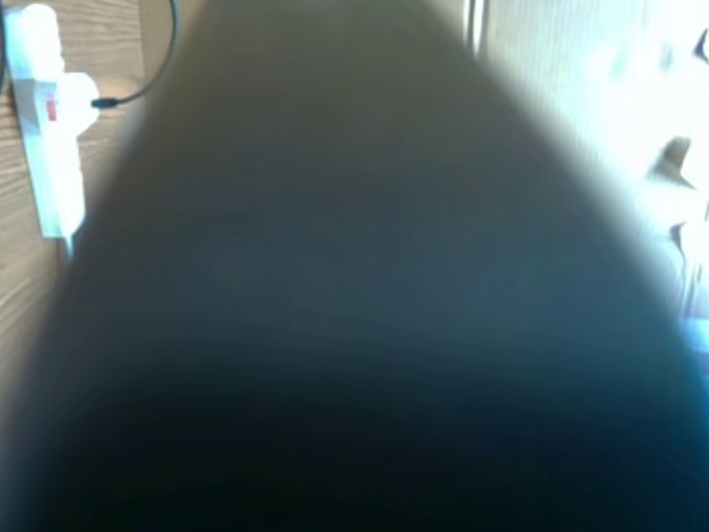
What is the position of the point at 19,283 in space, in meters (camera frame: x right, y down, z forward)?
(-0.298, 0.015, 0.543)

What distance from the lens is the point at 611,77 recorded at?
0.89 m

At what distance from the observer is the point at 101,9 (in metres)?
0.72

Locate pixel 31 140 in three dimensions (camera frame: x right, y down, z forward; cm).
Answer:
(-28.7, -11.3, 54.8)

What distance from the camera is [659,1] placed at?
85.6 centimetres

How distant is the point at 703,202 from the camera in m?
0.94

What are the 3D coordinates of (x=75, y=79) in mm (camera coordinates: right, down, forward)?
(-241, -162, 540)

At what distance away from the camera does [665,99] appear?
2.931ft

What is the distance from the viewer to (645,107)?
0.90 m

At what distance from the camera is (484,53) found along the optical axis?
34.51 inches

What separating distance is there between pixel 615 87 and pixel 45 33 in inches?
27.04

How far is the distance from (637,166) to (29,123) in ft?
2.46

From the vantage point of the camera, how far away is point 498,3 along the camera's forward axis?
85.6 cm

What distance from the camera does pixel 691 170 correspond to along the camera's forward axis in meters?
0.92
